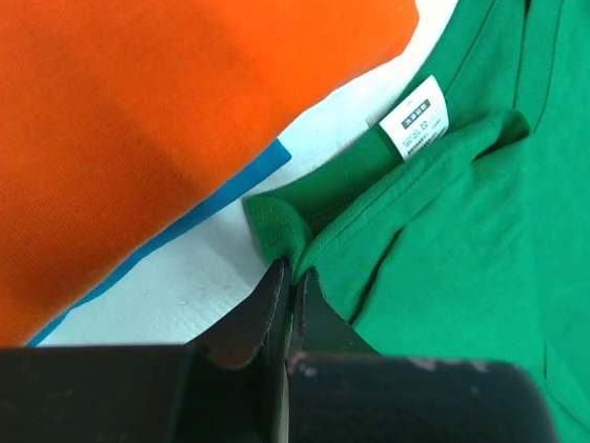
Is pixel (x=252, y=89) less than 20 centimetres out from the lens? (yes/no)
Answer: yes
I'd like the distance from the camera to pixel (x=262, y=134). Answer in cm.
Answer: The camera is 10.3 centimetres from pixel (x=262, y=134).
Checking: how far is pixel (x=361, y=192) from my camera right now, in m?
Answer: Pixel (x=361, y=192) sits about 0.167 metres away.
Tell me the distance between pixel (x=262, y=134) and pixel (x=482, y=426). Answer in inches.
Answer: I'd say 3.4 inches.
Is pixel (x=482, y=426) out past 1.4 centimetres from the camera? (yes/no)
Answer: yes
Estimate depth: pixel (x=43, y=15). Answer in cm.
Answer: Roughly 7.6 centimetres from the viewpoint.
